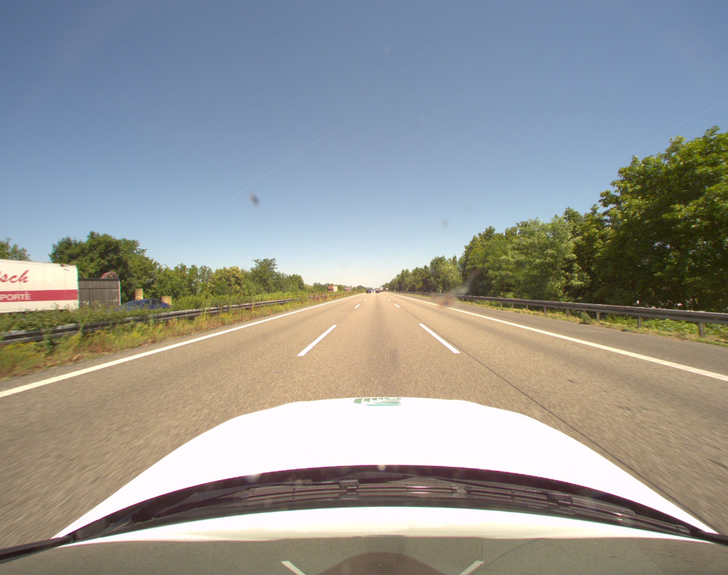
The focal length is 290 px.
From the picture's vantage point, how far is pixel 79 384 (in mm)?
5193

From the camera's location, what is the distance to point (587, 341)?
8.18m

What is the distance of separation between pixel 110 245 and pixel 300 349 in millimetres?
40082

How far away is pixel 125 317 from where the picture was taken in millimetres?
9860

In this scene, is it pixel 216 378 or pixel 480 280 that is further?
pixel 480 280

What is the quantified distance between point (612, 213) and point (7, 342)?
83.3ft

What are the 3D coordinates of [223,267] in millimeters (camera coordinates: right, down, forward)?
(-30150, -4184, 64750)

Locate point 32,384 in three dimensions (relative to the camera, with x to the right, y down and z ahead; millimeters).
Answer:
(-5733, 1661, 5323)

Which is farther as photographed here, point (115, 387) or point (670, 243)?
point (670, 243)

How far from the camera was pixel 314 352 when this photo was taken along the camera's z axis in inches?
288

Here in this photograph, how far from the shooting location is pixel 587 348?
23.4ft

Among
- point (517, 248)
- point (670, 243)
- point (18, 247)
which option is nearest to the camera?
point (670, 243)

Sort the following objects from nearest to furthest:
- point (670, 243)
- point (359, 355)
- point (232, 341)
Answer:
point (359, 355), point (232, 341), point (670, 243)

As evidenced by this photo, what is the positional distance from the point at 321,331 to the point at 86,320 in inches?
266

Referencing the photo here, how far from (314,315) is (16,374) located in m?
13.4

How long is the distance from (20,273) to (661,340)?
29.2 meters

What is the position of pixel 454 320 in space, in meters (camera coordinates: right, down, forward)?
(4.40, 1.59, 14.11)

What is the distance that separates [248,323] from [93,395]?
9.96 m

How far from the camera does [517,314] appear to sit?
17.1m

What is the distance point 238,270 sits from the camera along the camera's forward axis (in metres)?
71.2

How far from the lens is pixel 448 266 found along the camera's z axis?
48.4 metres

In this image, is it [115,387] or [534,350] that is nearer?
[115,387]

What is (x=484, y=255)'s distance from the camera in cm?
3385
